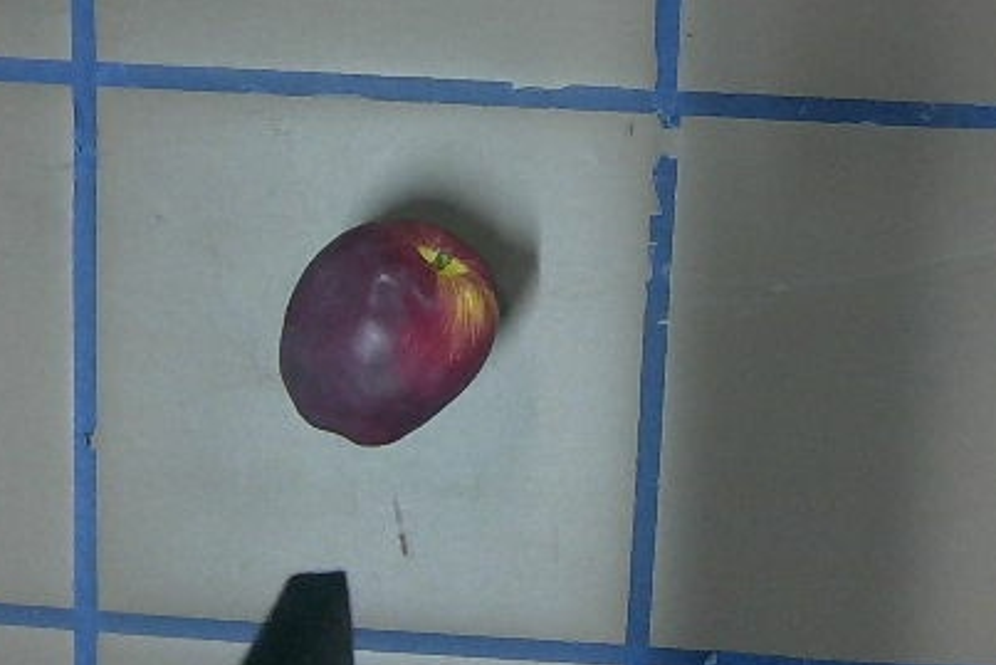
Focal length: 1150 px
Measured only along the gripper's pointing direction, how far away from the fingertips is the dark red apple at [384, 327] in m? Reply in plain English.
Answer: Something like 0.250 m.
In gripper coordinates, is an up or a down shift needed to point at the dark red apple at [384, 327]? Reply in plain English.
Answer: In the tool frame, the vertical direction toward the dark red apple at [384, 327] is down.
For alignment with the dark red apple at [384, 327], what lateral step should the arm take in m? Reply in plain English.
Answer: For the dark red apple at [384, 327]: 0.094 m left.
